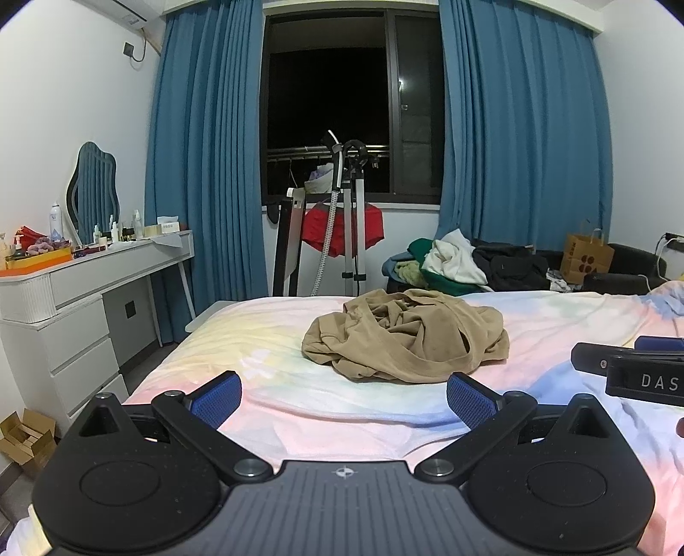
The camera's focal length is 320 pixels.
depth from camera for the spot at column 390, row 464 6.1 cm.
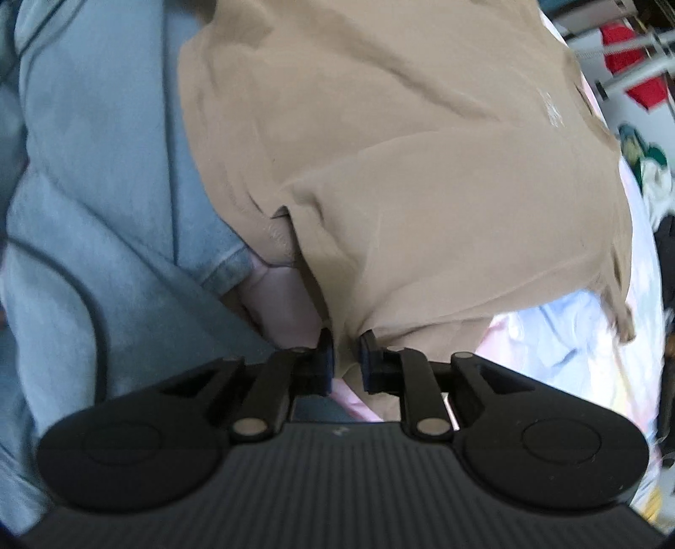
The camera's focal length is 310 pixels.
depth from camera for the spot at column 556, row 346 27.4 cm.
